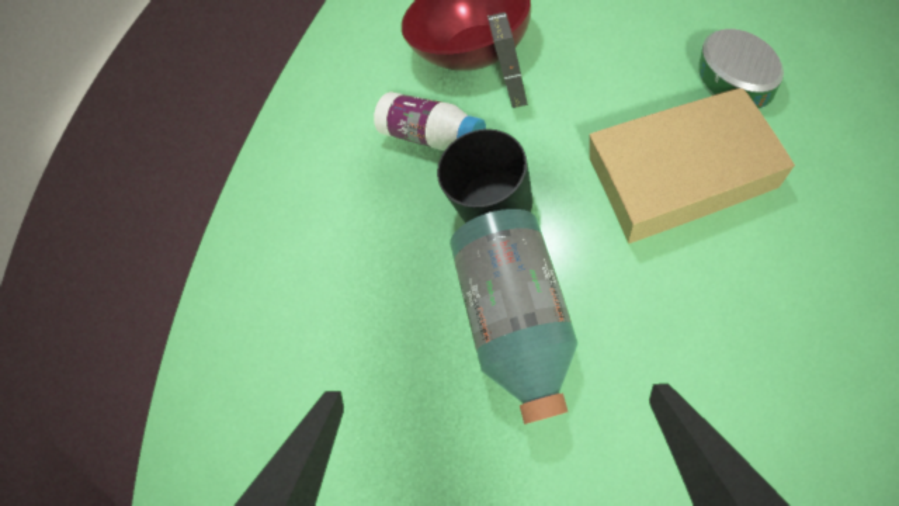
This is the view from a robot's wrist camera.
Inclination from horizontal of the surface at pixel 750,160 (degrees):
0
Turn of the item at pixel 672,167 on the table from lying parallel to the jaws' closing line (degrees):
14
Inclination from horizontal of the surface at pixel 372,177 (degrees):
0
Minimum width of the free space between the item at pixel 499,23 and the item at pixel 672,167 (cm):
8
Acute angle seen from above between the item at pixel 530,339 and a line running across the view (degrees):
77
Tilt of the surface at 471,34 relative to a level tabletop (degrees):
1
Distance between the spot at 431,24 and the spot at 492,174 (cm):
21
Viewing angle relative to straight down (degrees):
27
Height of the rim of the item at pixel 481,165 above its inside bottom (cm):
6
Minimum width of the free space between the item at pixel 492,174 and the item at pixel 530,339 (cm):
1
